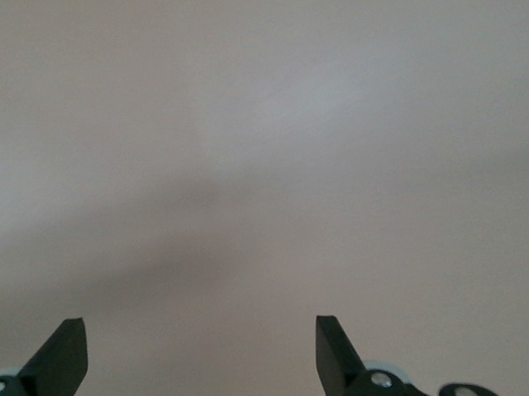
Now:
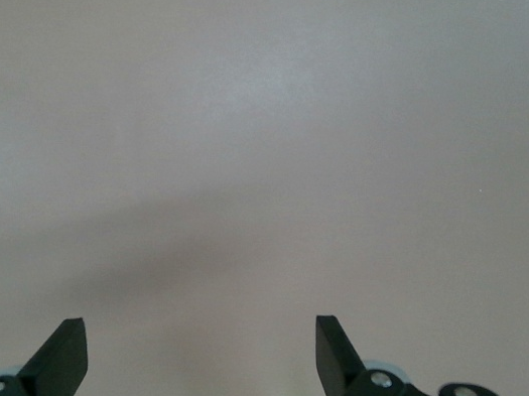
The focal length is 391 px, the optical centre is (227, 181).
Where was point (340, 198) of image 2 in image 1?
[511, 276]
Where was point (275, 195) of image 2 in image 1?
[423, 274]
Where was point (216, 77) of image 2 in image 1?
[346, 121]
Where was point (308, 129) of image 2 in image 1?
[469, 187]
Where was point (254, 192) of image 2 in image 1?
[395, 270]
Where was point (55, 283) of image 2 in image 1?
[135, 385]
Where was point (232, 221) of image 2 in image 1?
[365, 307]
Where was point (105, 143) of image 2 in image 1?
[201, 209]
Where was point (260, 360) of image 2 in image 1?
out of view
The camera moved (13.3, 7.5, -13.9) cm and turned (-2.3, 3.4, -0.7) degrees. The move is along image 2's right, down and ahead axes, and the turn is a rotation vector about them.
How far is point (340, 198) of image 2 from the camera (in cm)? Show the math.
Match in image 1: (511, 276)
Lens distortion: small
Without the rotation = (511, 276) rotated by (2.3, -3.4, 0.7) degrees = (474, 259)
Shift in x = 474 - 340 = 134 px
Pixels from centre = 474 - 227 = 247 px
Depth = (focal length * move right - pixels from centre * move ahead) / shift = (391 * 13.3 - 247 * (-13.9)) / 134 = (5200.3 - (-3433.3)) / 134 = 8633.6 / 134 = 64.4 cm
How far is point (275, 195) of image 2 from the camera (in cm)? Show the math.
Match in image 1: (423, 274)
Lens distortion: small
Without the rotation = (423, 274) rotated by (2.3, -3.4, 0.7) degrees = (392, 257)
Shift in x = 392 - 275 = 117 px
Pixels from centre = 392 - 227 = 165 px
Depth = (focal length * move right - pixels from centre * move ahead) / shift = (391 * 13.3 - 165 * (-13.9)) / 117 = (5200.3 - (-2293.5)) / 117 = 7493.8 / 117 = 64.0 cm
